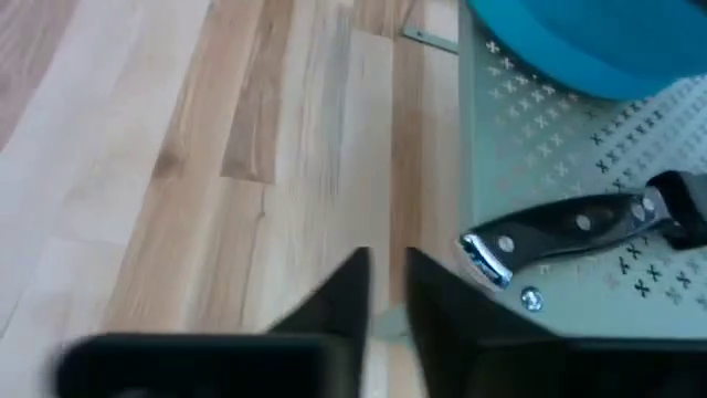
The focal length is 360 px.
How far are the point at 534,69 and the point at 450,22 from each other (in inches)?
10.42

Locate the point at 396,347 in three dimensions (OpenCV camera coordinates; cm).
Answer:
(2.7, 9.9, 24.4)

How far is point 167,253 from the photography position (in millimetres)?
228

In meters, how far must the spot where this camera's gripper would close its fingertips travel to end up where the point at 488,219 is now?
0.05

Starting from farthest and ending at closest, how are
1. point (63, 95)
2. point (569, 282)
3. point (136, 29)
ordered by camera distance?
point (136, 29) > point (63, 95) > point (569, 282)

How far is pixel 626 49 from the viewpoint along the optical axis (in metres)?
0.14

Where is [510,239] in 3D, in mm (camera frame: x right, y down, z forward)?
(54, 13, 124)

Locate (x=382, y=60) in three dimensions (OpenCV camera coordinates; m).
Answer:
(0.026, -0.139, 0.350)

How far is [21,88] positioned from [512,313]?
1.077ft

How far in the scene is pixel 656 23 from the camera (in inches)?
4.74

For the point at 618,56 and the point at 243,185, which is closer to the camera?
the point at 618,56

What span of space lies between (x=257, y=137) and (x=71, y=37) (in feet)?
0.52

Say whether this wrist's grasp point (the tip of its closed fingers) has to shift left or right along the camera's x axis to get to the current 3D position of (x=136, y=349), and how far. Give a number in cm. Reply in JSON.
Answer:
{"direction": "left", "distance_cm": 3.2}

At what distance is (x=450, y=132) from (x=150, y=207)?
0.835 ft

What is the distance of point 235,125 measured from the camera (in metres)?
0.28

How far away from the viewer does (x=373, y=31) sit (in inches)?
14.28

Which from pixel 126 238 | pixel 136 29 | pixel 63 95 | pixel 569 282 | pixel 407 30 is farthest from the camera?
pixel 407 30

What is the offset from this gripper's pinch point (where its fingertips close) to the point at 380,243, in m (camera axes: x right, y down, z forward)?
(0.008, 0.013, 0.163)

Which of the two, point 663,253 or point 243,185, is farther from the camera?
point 243,185

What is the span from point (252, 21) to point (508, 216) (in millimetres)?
298

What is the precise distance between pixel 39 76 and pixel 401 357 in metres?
0.32

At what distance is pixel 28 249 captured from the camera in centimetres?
20.9

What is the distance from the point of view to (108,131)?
0.819ft

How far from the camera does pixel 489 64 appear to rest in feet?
0.56

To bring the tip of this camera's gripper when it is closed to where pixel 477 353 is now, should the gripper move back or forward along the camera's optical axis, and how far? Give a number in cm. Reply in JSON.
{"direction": "back", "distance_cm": 5.3}

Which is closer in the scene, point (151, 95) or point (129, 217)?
point (129, 217)

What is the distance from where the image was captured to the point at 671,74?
14.8 cm
